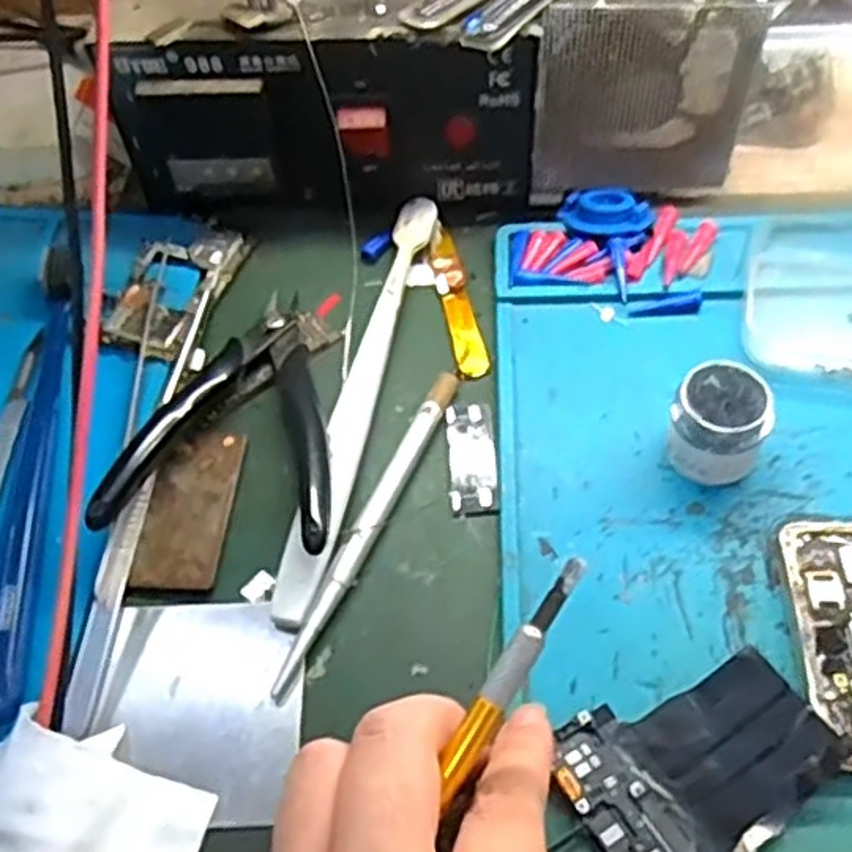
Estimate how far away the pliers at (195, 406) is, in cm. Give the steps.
Edge pixels: (306, 316), (307, 553)
Physical size across the view ~ 8.4 cm
Size in the image = sqrt((307 - 306)**2 + (553 - 316)**2) = 237 px
Focal length ~ 910 px
Depth = focal length * physical size / size in the image = 910 * 8.4 / 237 = 32.3 cm
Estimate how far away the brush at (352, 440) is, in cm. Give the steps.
Edge pixels: (428, 198), (281, 627)
Physical size across the view ~ 16.4 cm
Size in the image = sqrt((428 - 281)**2 + (627 - 198)**2) = 453 px
Depth = focal length * physical size / size in the image = 910 * 16.4 / 453 = 32.9 cm
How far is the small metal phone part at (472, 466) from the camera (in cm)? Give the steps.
Edge pixels: (469, 403), (475, 515)
Physical size across the view ~ 3.9 cm
Size in the image = sqrt((475 - 469)**2 + (515 - 403)**2) = 112 px
Depth = focal length * physical size / size in the image = 910 * 3.9 / 112 = 31.7 cm
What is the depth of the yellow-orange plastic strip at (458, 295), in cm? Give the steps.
Edge pixels: (437, 227), (480, 378)
Physical size across the view ~ 6.2 cm
Size in the image = sqrt((480 - 437)**2 + (378 - 227)**2) = 157 px
Depth = focal length * physical size / size in the image = 910 * 6.2 / 157 = 35.9 cm
